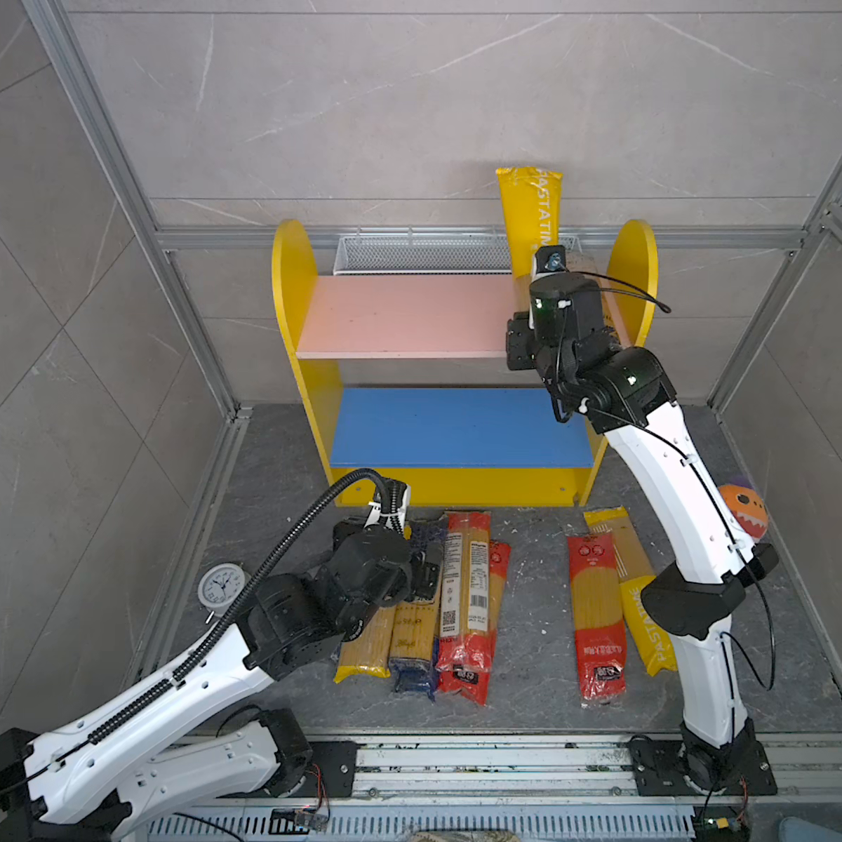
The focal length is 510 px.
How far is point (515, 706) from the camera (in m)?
0.81
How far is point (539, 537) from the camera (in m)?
1.01
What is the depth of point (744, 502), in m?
0.94
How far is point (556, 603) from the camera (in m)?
0.92
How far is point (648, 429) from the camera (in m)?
0.48
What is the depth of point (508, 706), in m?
0.81
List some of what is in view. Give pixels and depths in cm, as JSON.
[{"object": "aluminium base rail", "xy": [590, 789], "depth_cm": 74.6}]
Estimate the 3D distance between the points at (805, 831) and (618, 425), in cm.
67.6
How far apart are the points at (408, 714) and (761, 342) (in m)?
1.03
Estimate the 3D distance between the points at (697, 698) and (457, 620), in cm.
36.1
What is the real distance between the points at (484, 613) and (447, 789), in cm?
25.2
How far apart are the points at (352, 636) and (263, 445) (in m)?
0.74
